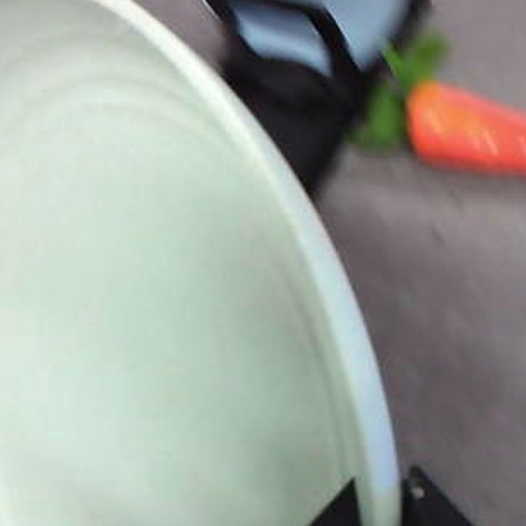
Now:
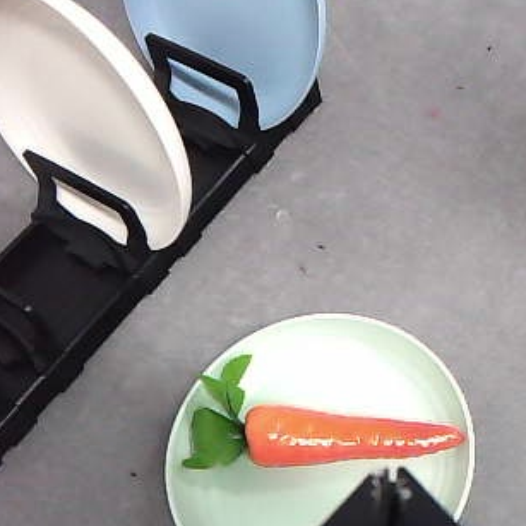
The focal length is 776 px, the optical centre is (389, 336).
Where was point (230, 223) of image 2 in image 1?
[342, 194]
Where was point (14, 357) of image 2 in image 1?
hidden
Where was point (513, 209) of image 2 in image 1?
out of view
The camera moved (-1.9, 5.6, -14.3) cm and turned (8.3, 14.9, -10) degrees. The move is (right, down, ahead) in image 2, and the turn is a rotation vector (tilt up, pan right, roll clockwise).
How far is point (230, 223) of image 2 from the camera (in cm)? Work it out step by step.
Match in image 1: (342, 194)
Lens distortion: small
Without the rotation = (342, 194) rotated by (-8.3, -14.9, 10) degrees = (152, 280)
Shift in x = 152 - 230 = -78 px
Pixels from centre = 152 - 389 = -237 px
Depth = (focal length * move right - pixels from centre * move ahead) / shift = (776 * (-1.9) - (-237) * (-14.3)) / (-78) = (-1474.4 - 3389.1) / (-78) = -4863.5 / (-78) = 62.4 cm
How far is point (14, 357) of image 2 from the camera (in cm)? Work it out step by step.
Match in image 1: hidden, so can't triangulate
Depth by eye: about 55.8 cm
